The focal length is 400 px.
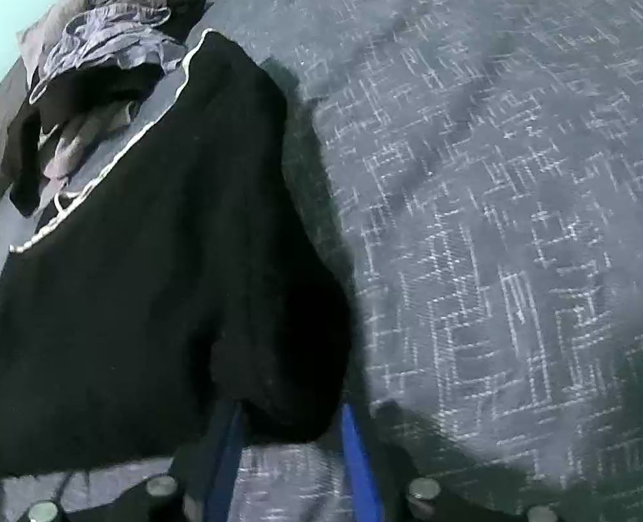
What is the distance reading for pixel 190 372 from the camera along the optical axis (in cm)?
15.5

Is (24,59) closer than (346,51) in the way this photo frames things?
No

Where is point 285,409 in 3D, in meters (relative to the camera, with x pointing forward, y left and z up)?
(0.124, 0.012, -0.049)

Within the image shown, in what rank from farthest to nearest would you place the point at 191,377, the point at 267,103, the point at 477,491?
the point at 267,103 > the point at 191,377 > the point at 477,491

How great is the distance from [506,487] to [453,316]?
0.060 metres

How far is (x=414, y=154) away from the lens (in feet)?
0.554

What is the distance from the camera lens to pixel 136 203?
0.249 metres

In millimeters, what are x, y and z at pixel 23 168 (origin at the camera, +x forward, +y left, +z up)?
(460, 435, 156)

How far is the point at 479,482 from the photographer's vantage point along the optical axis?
0.101 m

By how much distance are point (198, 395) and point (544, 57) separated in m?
0.222

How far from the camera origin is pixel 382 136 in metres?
0.184

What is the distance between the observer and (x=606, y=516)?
0.244ft

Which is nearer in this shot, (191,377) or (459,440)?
(459,440)

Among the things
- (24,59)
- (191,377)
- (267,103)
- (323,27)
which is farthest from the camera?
(24,59)

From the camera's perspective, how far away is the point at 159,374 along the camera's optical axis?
0.161 m

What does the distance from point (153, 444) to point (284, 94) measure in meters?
0.223

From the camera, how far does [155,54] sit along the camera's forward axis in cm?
41.7

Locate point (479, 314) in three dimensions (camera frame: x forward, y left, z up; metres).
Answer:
(0.125, -0.053, -0.017)

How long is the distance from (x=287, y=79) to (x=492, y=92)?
0.479 feet

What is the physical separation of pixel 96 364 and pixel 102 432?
0.127ft

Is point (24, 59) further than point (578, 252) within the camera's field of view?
Yes

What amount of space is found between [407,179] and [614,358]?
0.353ft

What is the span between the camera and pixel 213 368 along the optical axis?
0.499 ft
